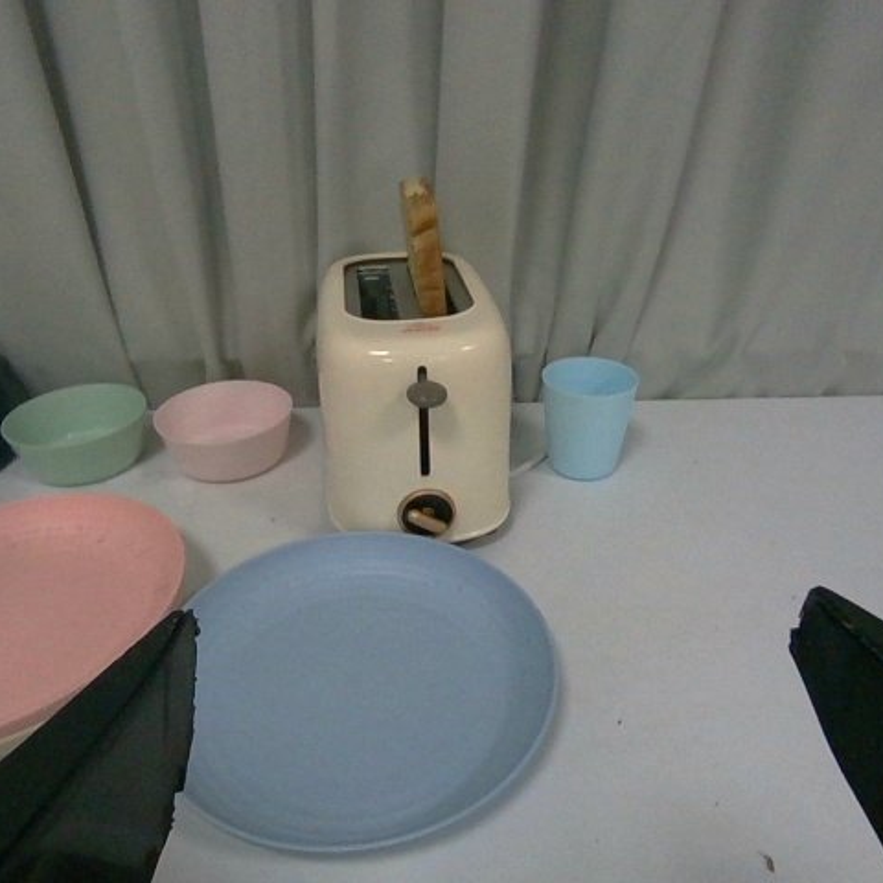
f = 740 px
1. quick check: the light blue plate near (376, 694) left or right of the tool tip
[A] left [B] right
[A]
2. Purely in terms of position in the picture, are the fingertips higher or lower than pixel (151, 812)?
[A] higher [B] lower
[A]
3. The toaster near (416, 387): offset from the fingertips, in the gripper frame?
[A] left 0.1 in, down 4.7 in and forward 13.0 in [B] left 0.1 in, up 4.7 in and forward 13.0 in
[A]
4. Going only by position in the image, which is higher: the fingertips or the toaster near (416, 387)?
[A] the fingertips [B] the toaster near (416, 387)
[B]
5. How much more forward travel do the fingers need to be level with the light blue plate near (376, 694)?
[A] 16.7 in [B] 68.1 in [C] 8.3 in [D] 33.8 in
[C]
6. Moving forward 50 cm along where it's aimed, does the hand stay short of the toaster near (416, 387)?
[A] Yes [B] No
[B]
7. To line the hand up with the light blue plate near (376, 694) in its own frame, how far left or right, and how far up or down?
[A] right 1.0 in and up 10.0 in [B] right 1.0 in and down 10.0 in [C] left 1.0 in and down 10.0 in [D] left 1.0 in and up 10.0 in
[C]
